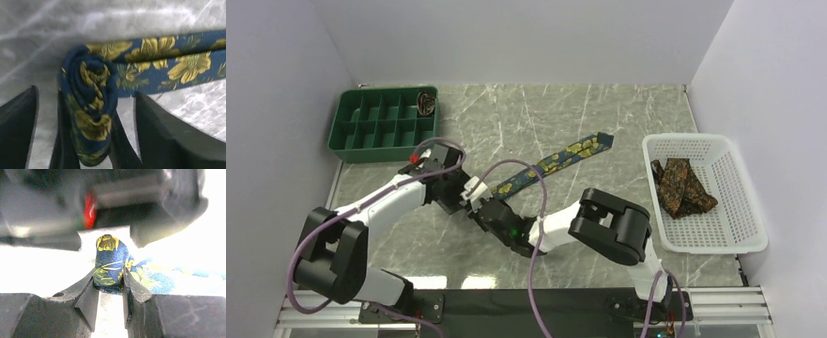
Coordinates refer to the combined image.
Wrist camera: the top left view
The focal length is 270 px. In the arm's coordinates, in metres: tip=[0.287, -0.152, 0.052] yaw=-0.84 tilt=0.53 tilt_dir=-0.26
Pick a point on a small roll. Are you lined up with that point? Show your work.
Small roll: at (90, 105)
Spot straight below the gripper: (85, 94)
Gap right in the picture ≈ 0.000 m
Gap up in the picture ≈ -0.003 m
Picture right, in the arm's axes = (cos(yaw), sin(yaw)) = (cos(-0.84), sin(-0.84)) = (0.667, -0.745)
Picture up, in the arm's axes = (-sin(yaw), cos(yaw)) = (0.745, 0.667)
Move = gap right × picture right + gap up × picture up = 0.000 × (0.667, -0.745) + (-0.003) × (0.745, 0.667) = (-0.002, -0.002) m
Target = tip + move = (0.287, -0.152) + (-0.002, -0.002) = (0.285, -0.154) m
Length of the move = √((-0.002)² + (-0.002)²) = 0.003 m
Lined up (within 0.02 m)? 0.003 < 0.02, so yes
